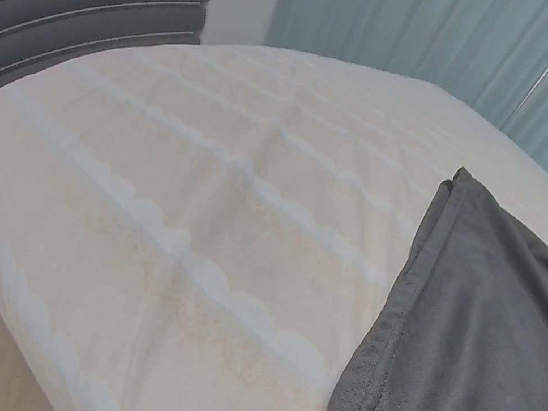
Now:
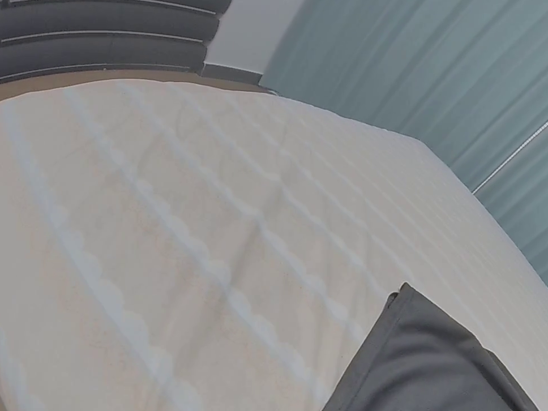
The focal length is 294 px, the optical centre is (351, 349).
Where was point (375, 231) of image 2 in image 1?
[405, 143]
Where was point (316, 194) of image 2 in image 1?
[336, 112]
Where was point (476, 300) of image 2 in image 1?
[525, 213]
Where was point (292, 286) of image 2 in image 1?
[324, 177]
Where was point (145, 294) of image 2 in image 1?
[159, 184]
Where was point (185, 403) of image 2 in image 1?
[207, 279]
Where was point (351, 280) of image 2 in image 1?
[388, 178]
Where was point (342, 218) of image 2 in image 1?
[368, 130]
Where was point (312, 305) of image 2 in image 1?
[350, 195]
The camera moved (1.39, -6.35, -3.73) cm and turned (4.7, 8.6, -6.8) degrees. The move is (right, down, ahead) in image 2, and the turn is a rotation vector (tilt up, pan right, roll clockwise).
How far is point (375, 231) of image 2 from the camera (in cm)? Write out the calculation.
Same point in image 1: (405, 143)
Lens distortion: too large to triangulate
Estimated depth ≈ 38.9 cm
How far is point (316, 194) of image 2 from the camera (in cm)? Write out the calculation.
Same point in image 1: (336, 112)
Lens distortion: too large to triangulate
Estimated depth ≈ 35.0 cm
